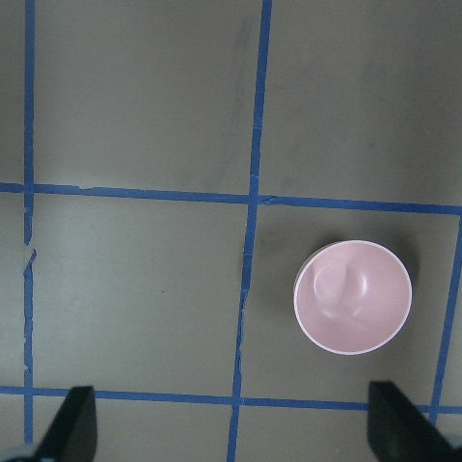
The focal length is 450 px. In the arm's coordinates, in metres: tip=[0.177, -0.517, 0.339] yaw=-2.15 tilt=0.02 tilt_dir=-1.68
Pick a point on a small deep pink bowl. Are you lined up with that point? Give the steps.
Small deep pink bowl: at (353, 289)
Where the gripper would land: (204, 256)
Error right in the image ≈ 0.163 m
Error up in the image ≈ -0.041 m
Image right, in the arm's axes = (cos(yaw), sin(yaw)) = (cos(-2.15), sin(-2.15)) = (-0.547, -0.837)
Image up, in the arm's axes = (-sin(yaw), cos(yaw)) = (0.837, -0.547)
Move = error right × image right + error up × image up = 0.163 × (-0.547, -0.837) + (-0.041) × (0.837, -0.547) = (-0.123, -0.114) m
New position = tip + move = (0.177, -0.517) + (-0.123, -0.114) = (0.054, -0.631) m
Distance to move = √((-0.123)² + (-0.114)²) = 0.168 m
Lined up (within 0.02 m)? 0.168 ≥ 0.02, so no
